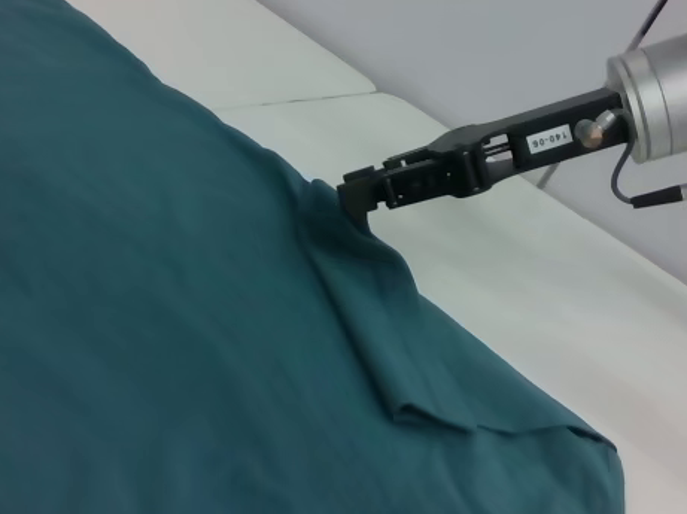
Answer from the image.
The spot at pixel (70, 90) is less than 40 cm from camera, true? No.
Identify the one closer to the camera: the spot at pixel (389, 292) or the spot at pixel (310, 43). The spot at pixel (389, 292).
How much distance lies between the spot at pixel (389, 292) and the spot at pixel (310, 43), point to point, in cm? ~46.0 cm.
